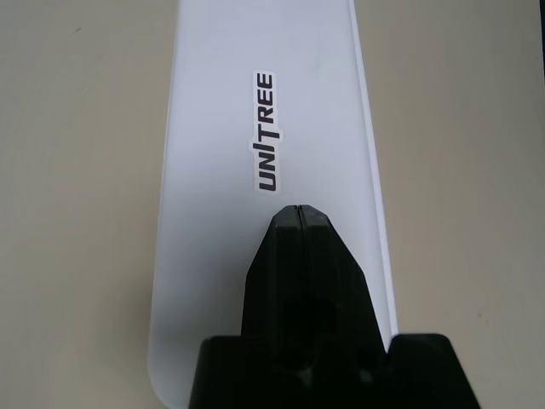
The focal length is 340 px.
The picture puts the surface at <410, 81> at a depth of seventeen centimetres.
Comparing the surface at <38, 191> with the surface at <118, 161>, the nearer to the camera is the surface at <38, 191>.
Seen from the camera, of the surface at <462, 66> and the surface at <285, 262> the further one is the surface at <462, 66>.
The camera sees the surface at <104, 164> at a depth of twelve centimetres.
